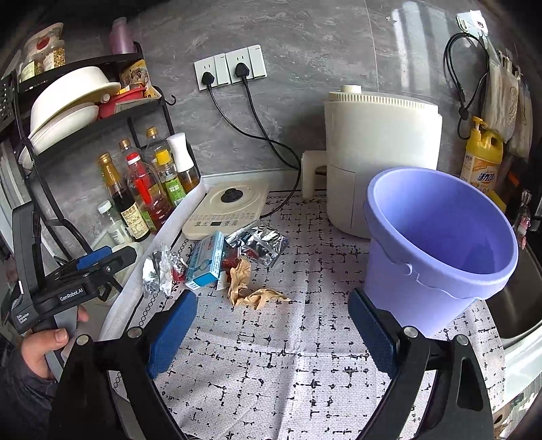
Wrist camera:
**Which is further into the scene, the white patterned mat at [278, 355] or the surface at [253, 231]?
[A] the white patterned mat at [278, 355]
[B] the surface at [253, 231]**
B

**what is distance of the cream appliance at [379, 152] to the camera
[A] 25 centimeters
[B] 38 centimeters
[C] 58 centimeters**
A

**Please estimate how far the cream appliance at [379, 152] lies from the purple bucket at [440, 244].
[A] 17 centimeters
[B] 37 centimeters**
A

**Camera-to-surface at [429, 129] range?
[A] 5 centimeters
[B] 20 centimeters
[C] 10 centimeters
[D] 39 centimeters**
B

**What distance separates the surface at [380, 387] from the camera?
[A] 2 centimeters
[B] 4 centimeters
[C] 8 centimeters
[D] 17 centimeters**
D

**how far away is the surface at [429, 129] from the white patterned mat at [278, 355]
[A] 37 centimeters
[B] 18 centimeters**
A

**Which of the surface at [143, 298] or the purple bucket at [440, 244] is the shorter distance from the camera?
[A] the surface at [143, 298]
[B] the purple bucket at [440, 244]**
B

